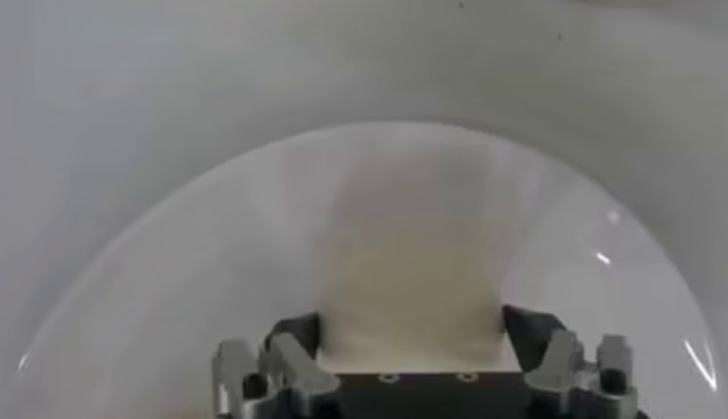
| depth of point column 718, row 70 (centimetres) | 27 |
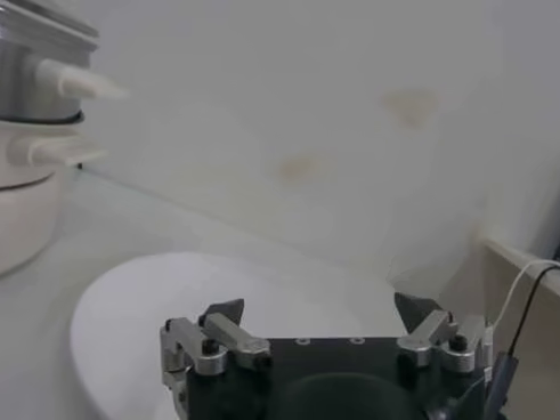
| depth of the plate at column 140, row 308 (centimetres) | 36 |
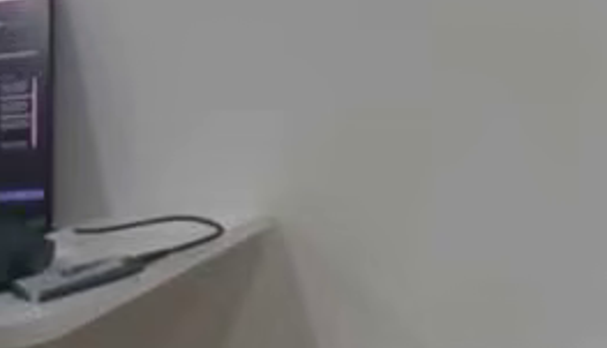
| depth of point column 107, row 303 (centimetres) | 52 |
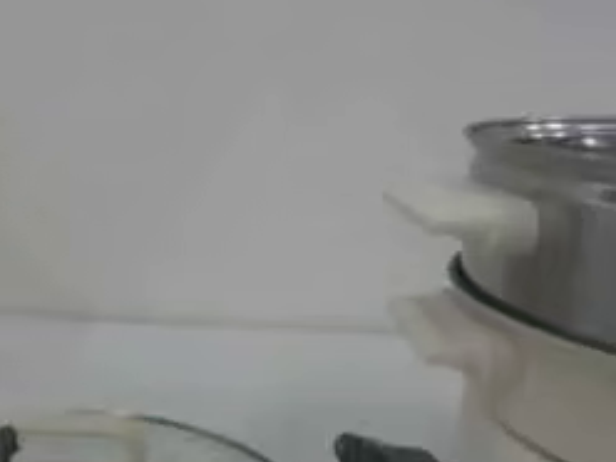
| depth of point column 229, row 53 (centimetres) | 73 |
